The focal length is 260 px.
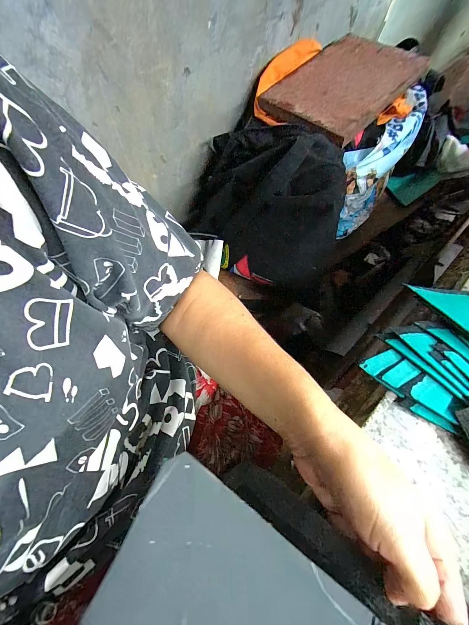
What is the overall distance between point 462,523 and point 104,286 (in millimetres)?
341

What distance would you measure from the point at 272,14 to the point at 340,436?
24.42 inches

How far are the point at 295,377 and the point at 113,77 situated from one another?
0.429m

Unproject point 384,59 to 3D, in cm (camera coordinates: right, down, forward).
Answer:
(28.2, -47.5, 48.7)

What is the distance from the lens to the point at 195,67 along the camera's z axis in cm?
40.2

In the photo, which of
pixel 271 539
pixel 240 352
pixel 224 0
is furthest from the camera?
pixel 224 0

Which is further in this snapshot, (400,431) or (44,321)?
(400,431)

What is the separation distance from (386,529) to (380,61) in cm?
70.8

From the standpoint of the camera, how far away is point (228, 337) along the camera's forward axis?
9.31 inches

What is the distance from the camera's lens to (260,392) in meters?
0.213

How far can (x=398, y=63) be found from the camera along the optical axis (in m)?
0.478

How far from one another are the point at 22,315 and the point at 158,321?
0.437 ft

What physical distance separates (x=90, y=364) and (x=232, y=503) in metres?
0.132

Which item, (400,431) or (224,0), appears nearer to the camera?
(400,431)

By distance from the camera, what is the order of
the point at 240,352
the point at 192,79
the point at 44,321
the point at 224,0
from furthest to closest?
the point at 192,79 > the point at 224,0 > the point at 240,352 > the point at 44,321

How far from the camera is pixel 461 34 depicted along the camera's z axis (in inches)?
38.90

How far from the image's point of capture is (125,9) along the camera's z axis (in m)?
0.305

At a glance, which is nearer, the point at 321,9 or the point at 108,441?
the point at 108,441

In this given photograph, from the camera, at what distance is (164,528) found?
11.6 centimetres

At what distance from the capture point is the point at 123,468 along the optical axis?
27.2 cm

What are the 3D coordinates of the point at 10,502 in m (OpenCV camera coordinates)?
(-0.146, 0.124, 0.169)

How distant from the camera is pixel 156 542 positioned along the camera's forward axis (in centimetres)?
11.3

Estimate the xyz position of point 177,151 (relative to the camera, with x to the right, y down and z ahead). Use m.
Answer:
(-0.107, -0.301, 0.485)
